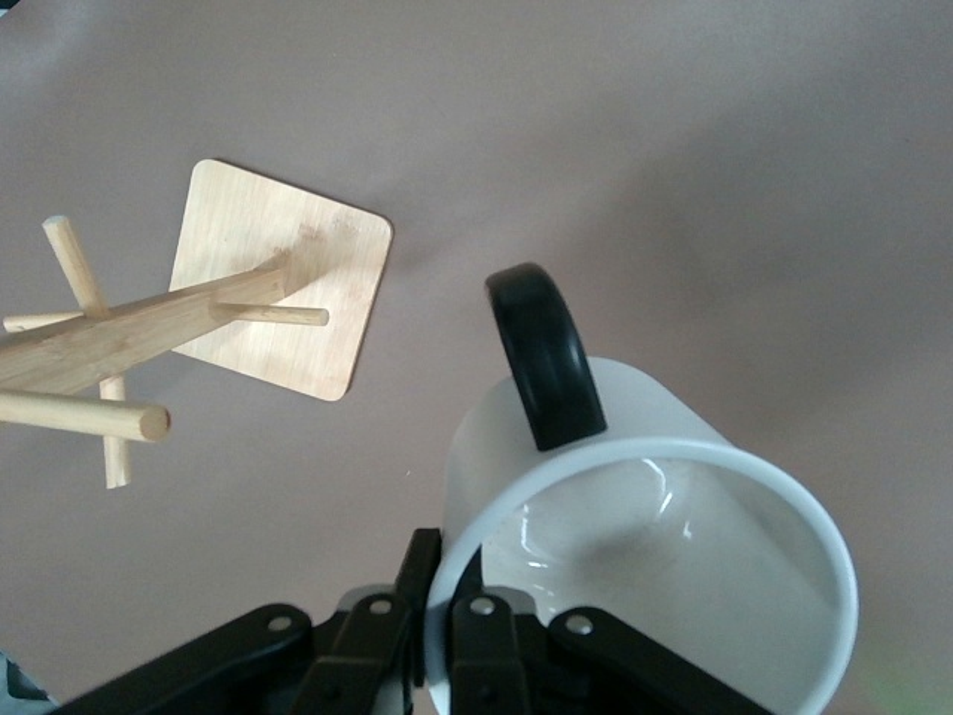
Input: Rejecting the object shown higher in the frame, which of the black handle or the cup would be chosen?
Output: The cup
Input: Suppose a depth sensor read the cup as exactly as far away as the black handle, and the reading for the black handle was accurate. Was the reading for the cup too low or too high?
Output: Too low
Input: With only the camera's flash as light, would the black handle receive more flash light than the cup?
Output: Yes
